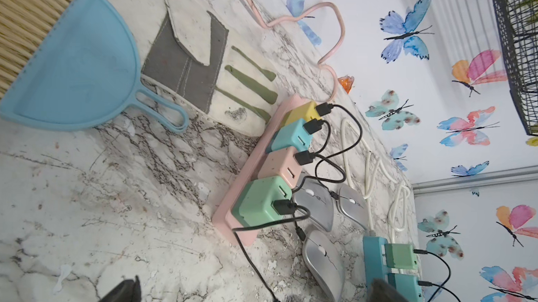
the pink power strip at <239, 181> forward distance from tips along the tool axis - 155 mm
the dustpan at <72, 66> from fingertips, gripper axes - Left by 133 mm / up by 65 mm / forward by 122 mm
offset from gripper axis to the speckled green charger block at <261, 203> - Right by 10 mm / down by 35 mm
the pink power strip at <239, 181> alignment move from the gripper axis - Left by 11 mm / down by 51 mm
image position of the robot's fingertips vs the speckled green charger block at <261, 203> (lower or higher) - Lower
